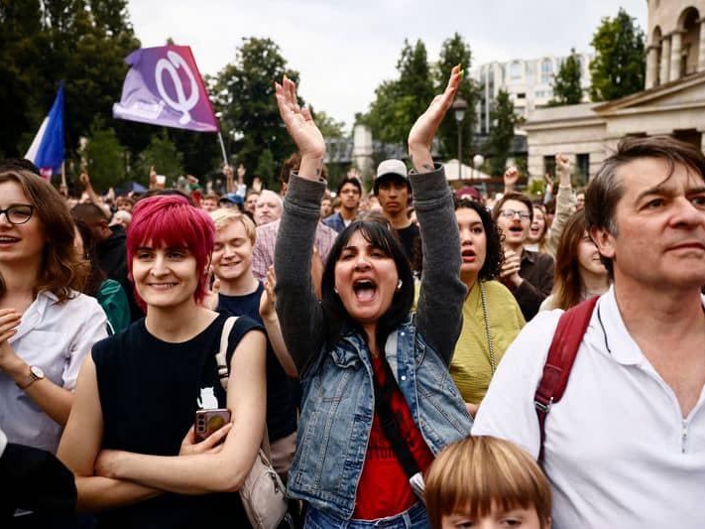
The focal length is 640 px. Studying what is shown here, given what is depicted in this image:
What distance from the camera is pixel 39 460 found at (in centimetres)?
201

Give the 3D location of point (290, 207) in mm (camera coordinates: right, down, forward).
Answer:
(-258, -234, 2661)

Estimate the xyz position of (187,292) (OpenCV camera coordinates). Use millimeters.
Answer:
(-645, 109, 2530)

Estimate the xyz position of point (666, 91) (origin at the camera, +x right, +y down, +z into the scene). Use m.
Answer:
(14.01, -7.69, 28.42)

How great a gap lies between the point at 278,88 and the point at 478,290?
5.36 ft

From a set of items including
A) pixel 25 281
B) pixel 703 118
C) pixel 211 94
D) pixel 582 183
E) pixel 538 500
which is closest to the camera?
pixel 538 500

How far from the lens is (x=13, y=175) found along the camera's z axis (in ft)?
9.77

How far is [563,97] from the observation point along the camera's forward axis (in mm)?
51634

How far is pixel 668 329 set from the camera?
6.50ft

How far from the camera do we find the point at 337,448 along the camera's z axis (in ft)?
8.06

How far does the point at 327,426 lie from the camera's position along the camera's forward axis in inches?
98.3

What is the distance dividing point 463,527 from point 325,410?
73 cm

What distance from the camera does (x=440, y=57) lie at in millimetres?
51485

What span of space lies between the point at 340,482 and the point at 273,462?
74 centimetres

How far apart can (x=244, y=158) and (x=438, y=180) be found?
53696mm

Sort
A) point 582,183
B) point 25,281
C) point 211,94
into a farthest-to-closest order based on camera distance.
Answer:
point 211,94
point 582,183
point 25,281

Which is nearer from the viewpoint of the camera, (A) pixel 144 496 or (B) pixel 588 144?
(A) pixel 144 496

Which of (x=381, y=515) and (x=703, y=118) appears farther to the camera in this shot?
(x=703, y=118)

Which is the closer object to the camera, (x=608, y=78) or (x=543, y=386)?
(x=543, y=386)

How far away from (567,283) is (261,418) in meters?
2.31

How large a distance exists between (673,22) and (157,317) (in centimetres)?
3916

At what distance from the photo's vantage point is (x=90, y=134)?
116 ft

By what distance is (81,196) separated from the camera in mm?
19228
